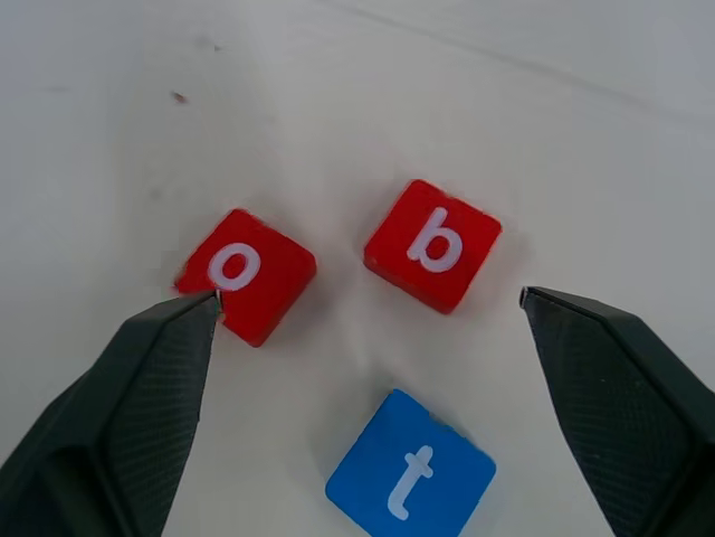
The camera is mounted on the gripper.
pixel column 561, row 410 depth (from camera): 9cm
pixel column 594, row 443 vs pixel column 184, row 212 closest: Pixel column 594, row 443
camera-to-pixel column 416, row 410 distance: 12cm
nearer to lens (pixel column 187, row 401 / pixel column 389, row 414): Pixel column 187, row 401
